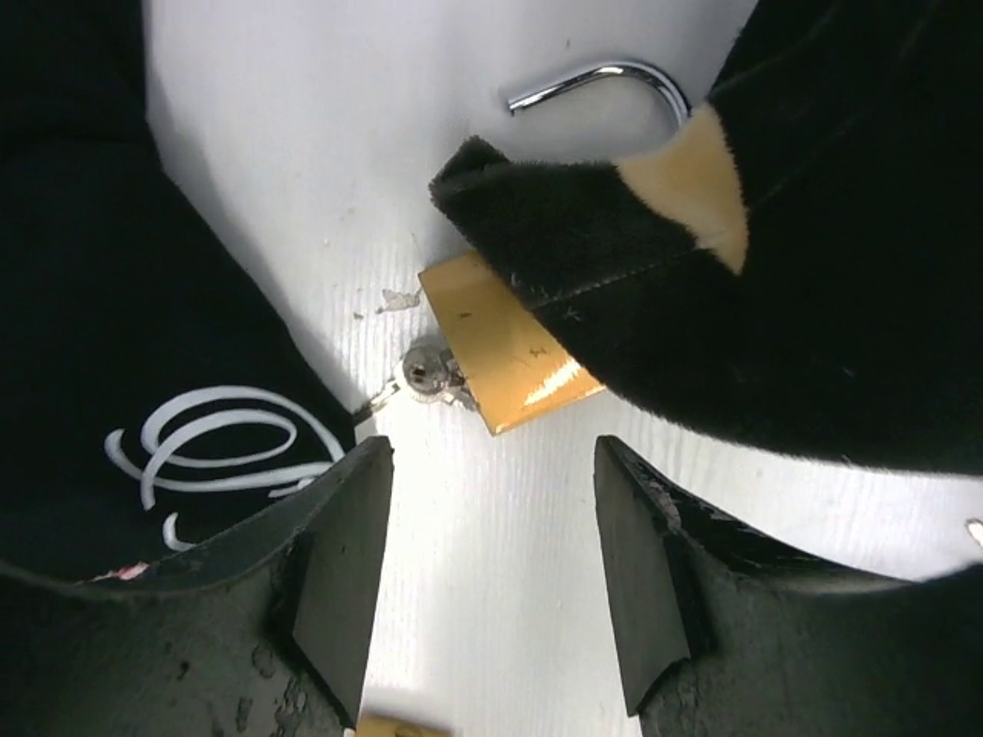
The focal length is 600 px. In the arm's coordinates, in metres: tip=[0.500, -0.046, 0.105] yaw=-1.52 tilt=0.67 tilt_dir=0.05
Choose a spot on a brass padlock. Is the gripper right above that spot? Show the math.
Brass padlock: pixel (507, 361)
Where the gripper would land: (492, 381)
Error right in the picture ≈ 0.005 m
Error up in the picture ≈ 0.007 m
Picture right, in the arm's axes = (cos(yaw), sin(yaw)) = (cos(-1.52), sin(-1.52)) = (0.051, -0.999)
Picture up, in the arm's axes = (-sin(yaw), cos(yaw)) = (0.999, 0.051)
Move = error right × picture right + error up × picture up = 0.005 × (0.051, -0.999) + 0.007 × (0.999, 0.051) = (0.007, -0.005) m
Target = tip + move = (0.500, -0.046) + (0.007, -0.005) = (0.507, -0.051) m
Length of the move = √(0.007² + (-0.005)²) = 0.009 m
Lined up (within 0.02 m)? 0.009 < 0.02, so yes
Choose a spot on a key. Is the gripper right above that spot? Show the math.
Key: pixel (426, 373)
Where the gripper would land: (492, 381)
Error right in the picture ≈ -0.025 m
Error up in the picture ≈ 0.001 m
Picture right, in the arm's axes = (cos(yaw), sin(yaw)) = (cos(-1.52), sin(-1.52)) = (0.051, -0.999)
Picture up, in the arm's axes = (-sin(yaw), cos(yaw)) = (0.999, 0.051)
Move = error right × picture right + error up × picture up = -0.025 × (0.051, -0.999) + 0.001 × (0.999, 0.051) = (0.000, 0.025) m
Target = tip + move = (0.500, -0.046) + (0.000, 0.025) = (0.500, -0.021) m
Length of the move = √(0.000² + 0.025²) = 0.025 m
Lined up (within 0.02 m)? 0.025 ≥ 0.02, so no
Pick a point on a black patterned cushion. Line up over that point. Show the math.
Black patterned cushion: pixel (799, 261)
Where the gripper would land: (492, 381)
Error right in the picture ≈ 0.081 m
Error up in the picture ≈ 0.044 m
Picture right, in the arm's axes = (cos(yaw), sin(yaw)) = (cos(-1.52), sin(-1.52)) = (0.051, -0.999)
Picture up, in the arm's axes = (-sin(yaw), cos(yaw)) = (0.999, 0.051)
Move = error right × picture right + error up × picture up = 0.081 × (0.051, -0.999) + 0.044 × (0.999, 0.051) = (0.048, -0.079) m
Target = tip + move = (0.500, -0.046) + (0.048, -0.079) = (0.548, -0.125) m
Length of the move = √(0.048² + (-0.079)²) = 0.092 m
Lined up already (within 0.02 m)? 0.092 ≥ 0.02, so no
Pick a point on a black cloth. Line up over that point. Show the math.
Black cloth: pixel (92, 307)
Where the gripper would land: (492, 381)
Error right in the picture ≈ -0.119 m
Error up in the picture ≈ 0.031 m
Picture right, in the arm's axes = (cos(yaw), sin(yaw)) = (cos(-1.52), sin(-1.52)) = (0.051, -0.999)
Picture up, in the arm's axes = (-sin(yaw), cos(yaw)) = (0.999, 0.051)
Move = error right × picture right + error up × picture up = -0.119 × (0.051, -0.999) + 0.031 × (0.999, 0.051) = (0.025, 0.120) m
Target = tip + move = (0.500, -0.046) + (0.025, 0.120) = (0.525, 0.074) m
Length of the move = √(0.025² + 0.120²) = 0.123 m
Lined up already (within 0.02 m)? 0.123 ≥ 0.02, so no
